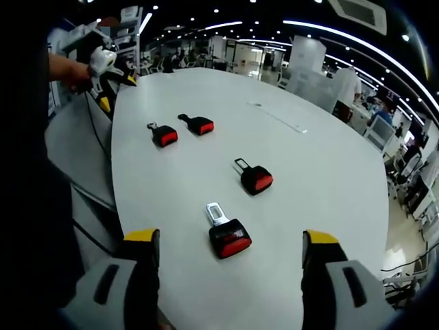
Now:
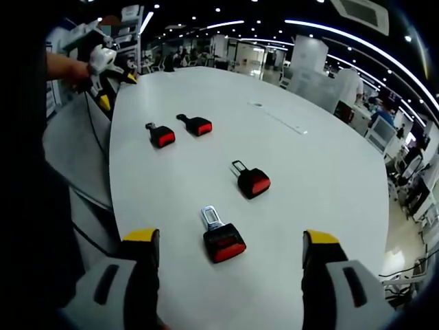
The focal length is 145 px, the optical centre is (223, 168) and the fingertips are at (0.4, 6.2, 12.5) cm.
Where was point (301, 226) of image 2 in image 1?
[303, 222]
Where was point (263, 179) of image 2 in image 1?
[266, 176]
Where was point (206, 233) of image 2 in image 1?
[212, 229]
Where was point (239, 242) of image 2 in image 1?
[245, 236]
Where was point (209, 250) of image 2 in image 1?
[215, 246]
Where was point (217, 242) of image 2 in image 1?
[223, 237]
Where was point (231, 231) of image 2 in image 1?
[236, 226]
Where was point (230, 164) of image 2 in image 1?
[233, 162]
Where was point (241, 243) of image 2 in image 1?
[247, 238]
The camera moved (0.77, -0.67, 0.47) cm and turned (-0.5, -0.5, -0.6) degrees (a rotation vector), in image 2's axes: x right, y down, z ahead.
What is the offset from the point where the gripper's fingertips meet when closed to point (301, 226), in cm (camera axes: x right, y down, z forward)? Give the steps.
Match in image 1: (303, 222)
Lens distortion: too large to triangulate
Depth by eye ≈ 22.1 cm
Right of the camera ≈ 14.0 cm
Down from the camera ≈ 10.5 cm
Offset = (right, down, depth) − fingertips = (14.0, 10.5, 22.1) − (0.4, 6.2, 12.5) = (13.6, 4.3, 9.6) cm
Between the fingers? no
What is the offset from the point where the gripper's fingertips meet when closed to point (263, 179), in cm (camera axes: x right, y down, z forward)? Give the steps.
Match in image 1: (266, 176)
Lens distortion: small
Without the rotation = (266, 176) rotated by (0.5, 0.5, 0.6) degrees = (267, 175)
Shift in x = 267 − 263 = 4 px, too small to triangulate
Depth by eye ≈ 25.7 cm
Right of the camera ≈ 7.2 cm
Down from the camera ≈ 2.1 cm
Offset = (right, down, depth) − fingertips = (7.2, 2.1, 25.7) − (0.4, 6.2, 12.5) = (6.8, -4.1, 13.2) cm
Between the fingers? no
